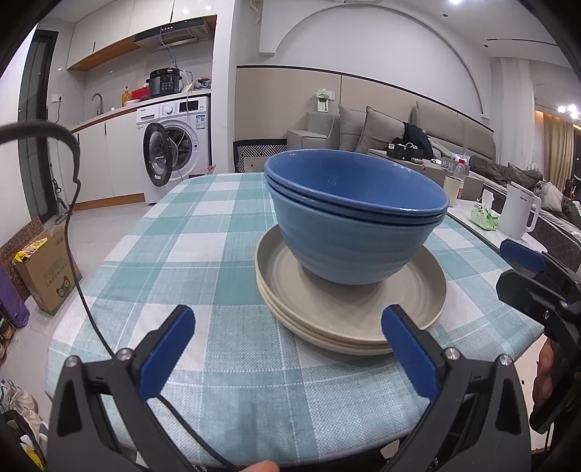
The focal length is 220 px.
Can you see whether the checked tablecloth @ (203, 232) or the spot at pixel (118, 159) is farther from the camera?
That would be the spot at pixel (118, 159).
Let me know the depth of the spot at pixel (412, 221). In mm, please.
Maybe 121 mm.
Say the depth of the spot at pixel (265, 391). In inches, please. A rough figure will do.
The spot at pixel (265, 391) sits about 5 in away.
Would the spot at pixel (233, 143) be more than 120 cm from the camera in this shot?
Yes.
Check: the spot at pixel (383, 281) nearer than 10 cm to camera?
No.
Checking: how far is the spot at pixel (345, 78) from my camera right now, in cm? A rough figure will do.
Close to 178 cm.
